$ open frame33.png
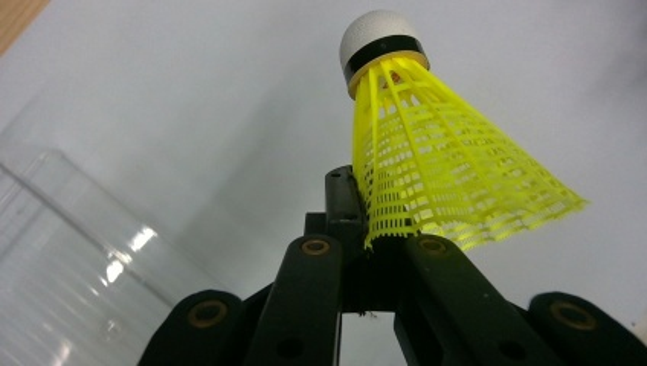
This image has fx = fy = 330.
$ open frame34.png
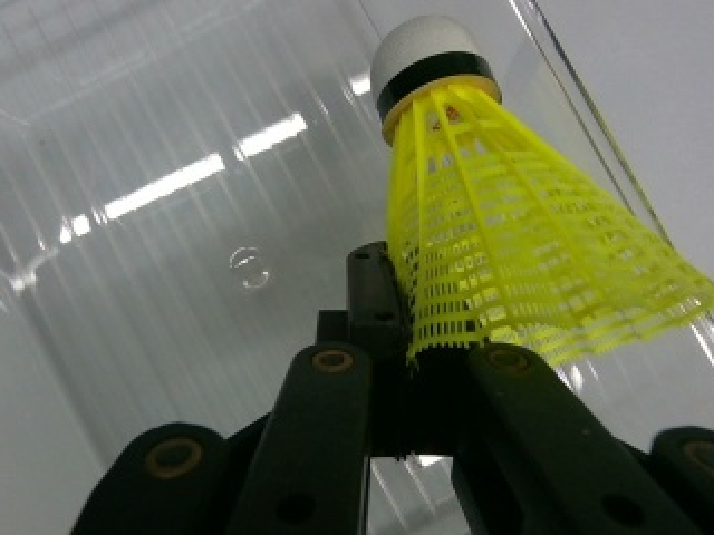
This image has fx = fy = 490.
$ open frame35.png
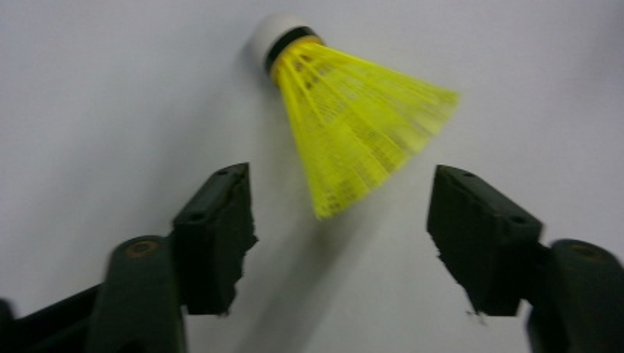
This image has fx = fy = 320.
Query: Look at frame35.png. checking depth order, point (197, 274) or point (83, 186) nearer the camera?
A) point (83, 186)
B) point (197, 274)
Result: B
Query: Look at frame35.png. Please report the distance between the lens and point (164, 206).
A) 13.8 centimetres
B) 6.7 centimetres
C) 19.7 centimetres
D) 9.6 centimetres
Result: A
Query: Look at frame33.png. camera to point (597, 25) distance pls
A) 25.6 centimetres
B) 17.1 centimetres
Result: A
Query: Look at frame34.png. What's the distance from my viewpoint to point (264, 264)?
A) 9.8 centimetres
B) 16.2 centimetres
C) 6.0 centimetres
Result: B
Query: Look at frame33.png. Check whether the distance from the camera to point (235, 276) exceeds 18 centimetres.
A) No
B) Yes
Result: B
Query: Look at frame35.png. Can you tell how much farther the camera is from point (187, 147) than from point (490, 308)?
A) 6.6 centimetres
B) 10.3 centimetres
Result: A
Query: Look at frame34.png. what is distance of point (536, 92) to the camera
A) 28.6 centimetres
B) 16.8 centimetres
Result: B
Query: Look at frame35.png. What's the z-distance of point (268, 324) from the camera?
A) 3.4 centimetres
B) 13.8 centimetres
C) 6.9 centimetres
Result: B
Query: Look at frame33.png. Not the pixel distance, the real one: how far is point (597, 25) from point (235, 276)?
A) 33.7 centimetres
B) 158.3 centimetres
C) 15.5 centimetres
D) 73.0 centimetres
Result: A
